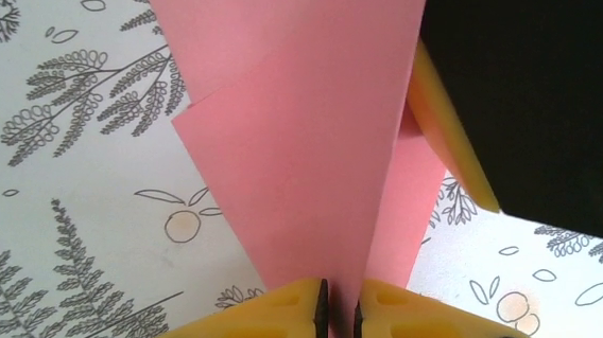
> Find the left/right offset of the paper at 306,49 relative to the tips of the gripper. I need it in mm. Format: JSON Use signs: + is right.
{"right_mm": -8}
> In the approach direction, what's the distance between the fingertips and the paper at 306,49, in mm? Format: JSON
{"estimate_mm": 34}
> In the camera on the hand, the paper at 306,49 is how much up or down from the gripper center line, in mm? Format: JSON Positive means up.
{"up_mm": 48}
